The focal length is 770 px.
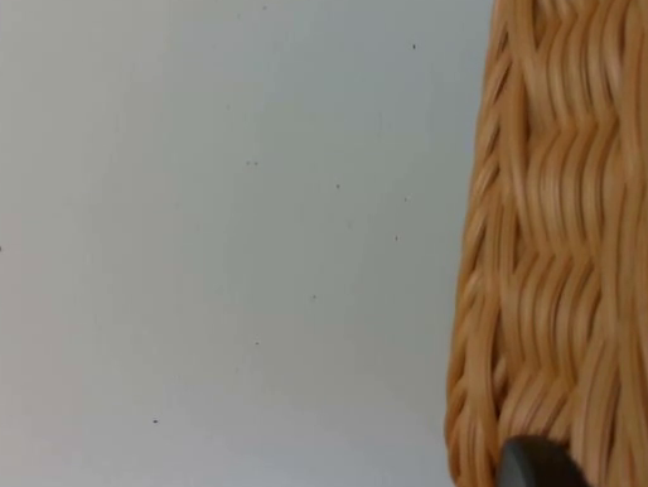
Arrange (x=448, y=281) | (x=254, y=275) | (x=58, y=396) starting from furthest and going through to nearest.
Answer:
(x=448, y=281), (x=254, y=275), (x=58, y=396)

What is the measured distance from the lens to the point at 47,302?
23.3cm

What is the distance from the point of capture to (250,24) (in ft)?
0.90

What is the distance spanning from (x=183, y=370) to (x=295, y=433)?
0.05m

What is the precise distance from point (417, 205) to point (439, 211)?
1.0cm

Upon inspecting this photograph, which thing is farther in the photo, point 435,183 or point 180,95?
point 435,183

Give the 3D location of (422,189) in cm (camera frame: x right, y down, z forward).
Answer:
(3.8, -2.1, 29.9)

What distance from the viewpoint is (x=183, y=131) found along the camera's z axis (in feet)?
0.85

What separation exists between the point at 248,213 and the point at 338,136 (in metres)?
0.05

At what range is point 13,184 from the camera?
0.23 meters

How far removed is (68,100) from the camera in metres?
0.24

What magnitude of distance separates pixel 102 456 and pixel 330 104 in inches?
5.69

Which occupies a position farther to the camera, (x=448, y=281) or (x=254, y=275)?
(x=448, y=281)

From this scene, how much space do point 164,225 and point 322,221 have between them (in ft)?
0.19

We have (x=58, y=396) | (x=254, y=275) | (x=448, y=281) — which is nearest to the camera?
(x=58, y=396)

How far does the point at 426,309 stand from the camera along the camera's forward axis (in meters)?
0.29

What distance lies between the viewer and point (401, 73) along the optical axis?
0.30 metres

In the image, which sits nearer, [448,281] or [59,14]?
[59,14]

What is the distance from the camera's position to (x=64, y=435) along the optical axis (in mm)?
231

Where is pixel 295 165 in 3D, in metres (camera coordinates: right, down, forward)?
(-0.010, -0.028, 0.276)

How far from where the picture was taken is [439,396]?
0.965 feet

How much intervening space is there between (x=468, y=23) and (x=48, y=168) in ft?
0.58

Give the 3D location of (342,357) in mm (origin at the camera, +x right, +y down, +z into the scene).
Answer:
(7, 41, 276)
